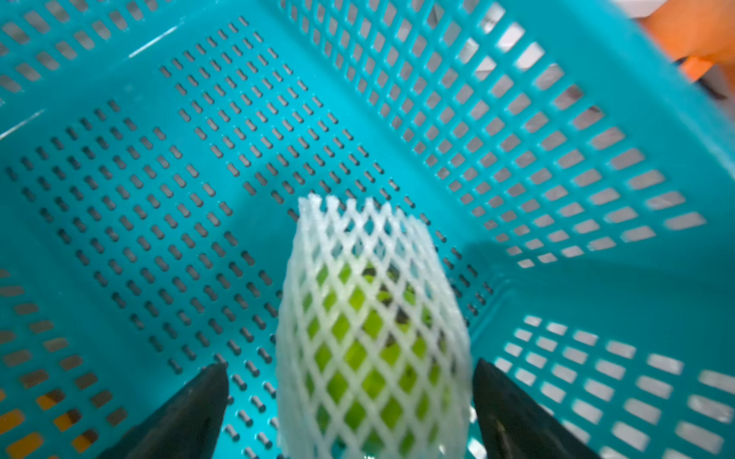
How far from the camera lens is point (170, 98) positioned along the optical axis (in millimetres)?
170

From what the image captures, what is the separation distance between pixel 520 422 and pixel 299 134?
0.178 meters

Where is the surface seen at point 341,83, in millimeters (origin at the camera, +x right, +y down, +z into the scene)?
(-10, -101, 187)

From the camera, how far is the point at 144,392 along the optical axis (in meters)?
0.142

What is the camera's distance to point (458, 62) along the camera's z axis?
133mm

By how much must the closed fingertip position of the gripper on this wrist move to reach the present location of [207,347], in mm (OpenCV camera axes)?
(-88, 14, 57)

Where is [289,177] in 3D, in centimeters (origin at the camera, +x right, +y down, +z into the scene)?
(-4.4, -3.4, 17.4)

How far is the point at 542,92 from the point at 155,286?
8.89 inches

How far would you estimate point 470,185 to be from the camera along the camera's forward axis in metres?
0.170

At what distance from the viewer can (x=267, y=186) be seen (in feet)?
0.558

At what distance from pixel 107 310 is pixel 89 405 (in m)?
0.046

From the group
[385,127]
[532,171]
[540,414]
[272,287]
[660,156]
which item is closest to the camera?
[540,414]

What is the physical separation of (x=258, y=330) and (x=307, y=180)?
0.311 ft

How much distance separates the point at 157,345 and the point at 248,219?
3.39 inches

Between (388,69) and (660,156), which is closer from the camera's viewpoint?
(660,156)

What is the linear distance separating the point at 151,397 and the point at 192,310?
4.7cm

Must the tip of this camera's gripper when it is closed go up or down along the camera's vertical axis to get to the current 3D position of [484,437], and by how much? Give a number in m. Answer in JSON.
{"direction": "down", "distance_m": 0.018}

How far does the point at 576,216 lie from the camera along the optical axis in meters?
0.137

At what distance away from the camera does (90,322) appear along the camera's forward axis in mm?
143

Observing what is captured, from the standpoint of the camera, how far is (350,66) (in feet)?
0.592

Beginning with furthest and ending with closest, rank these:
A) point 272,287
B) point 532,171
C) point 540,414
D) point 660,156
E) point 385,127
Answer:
point 385,127
point 272,287
point 532,171
point 660,156
point 540,414

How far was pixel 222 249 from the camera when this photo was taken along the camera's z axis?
16.1 cm

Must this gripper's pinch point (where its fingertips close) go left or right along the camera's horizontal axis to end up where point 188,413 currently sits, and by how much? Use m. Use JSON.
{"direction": "left", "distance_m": 0.042}

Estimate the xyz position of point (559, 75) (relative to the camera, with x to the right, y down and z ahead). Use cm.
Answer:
(10.1, -7.2, 12.7)

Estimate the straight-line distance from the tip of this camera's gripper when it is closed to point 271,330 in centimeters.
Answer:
8.3

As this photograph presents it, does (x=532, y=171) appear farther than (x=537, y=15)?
Yes

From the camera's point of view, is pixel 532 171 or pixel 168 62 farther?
pixel 168 62
